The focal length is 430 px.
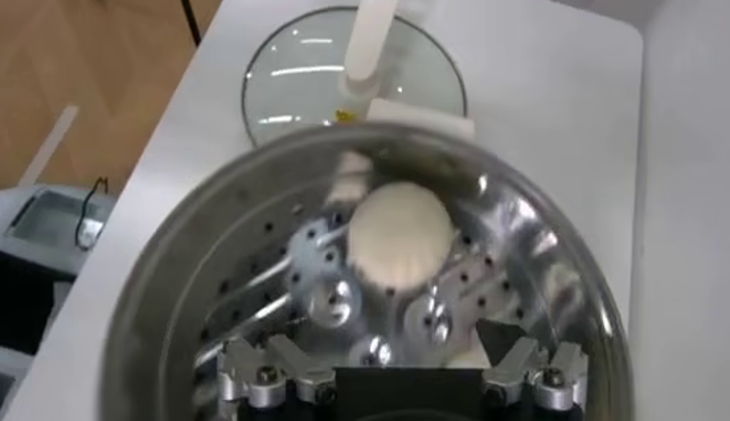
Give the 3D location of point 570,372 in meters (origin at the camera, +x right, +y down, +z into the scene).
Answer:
(0.073, 0.058, 0.150)

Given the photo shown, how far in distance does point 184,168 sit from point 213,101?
9.9 centimetres

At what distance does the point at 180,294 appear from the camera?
0.295 meters

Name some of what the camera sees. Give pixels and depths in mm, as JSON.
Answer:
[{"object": "steamer", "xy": [160, 283], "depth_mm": 268}]

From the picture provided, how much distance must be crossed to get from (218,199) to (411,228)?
128 mm

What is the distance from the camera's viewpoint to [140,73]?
57.13 inches

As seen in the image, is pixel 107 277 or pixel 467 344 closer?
pixel 467 344

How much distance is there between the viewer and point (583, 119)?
0.567m

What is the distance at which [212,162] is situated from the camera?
52.3 cm

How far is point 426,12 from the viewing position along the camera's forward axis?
2.036 ft

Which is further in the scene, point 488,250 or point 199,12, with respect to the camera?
point 199,12

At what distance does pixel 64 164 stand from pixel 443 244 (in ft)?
4.609

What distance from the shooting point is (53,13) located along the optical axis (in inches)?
59.91

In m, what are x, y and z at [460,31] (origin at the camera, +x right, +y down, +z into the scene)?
(0.135, -0.251, 0.611)

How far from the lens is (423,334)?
311mm

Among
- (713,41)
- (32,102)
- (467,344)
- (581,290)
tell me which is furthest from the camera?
(32,102)

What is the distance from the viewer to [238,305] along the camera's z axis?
31.3 centimetres

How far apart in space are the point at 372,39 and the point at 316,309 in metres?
0.325
